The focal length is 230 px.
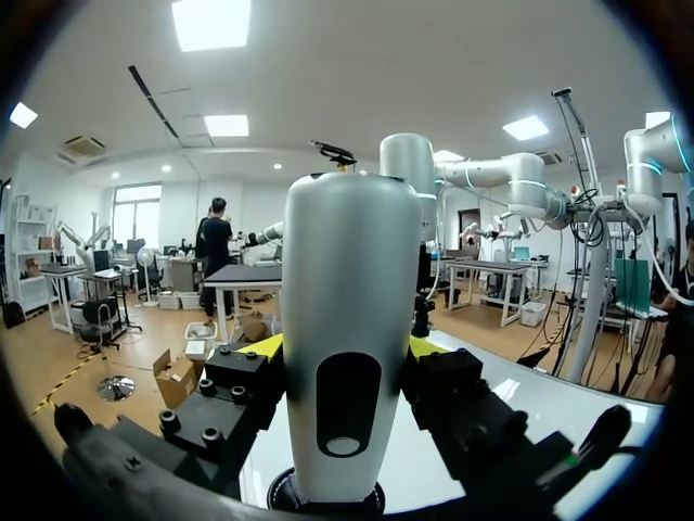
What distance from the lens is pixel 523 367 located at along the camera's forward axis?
1.208 feet

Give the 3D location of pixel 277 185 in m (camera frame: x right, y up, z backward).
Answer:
(-1.572, 1.544, -4.874)

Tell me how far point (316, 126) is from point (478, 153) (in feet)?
9.410

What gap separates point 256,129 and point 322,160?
1.560m

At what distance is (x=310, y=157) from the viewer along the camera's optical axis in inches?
155.39

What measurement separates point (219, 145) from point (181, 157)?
31.29 inches

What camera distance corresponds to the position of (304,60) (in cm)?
145.6

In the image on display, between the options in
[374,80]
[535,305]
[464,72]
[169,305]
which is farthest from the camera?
[169,305]

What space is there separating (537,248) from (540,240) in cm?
20.1

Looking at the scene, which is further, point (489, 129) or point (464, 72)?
point (489, 129)

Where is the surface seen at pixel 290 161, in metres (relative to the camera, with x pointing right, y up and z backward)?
(-1.068, 1.742, -4.009)

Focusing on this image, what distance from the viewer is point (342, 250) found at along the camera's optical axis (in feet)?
0.241

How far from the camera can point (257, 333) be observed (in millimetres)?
2088

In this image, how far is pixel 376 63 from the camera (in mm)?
1519

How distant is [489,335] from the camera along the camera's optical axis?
2.130m

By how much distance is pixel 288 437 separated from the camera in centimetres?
24.6

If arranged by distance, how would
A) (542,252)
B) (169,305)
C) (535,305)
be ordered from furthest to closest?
(542,252) > (169,305) > (535,305)

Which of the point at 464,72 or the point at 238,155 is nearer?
the point at 464,72

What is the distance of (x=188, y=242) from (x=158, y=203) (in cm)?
129.8

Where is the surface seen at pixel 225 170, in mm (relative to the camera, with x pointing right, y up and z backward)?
(-2563, 1736, -4135)

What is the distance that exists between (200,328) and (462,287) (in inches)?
199.78

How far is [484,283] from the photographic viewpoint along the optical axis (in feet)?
14.895

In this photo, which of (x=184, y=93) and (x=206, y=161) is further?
(x=206, y=161)
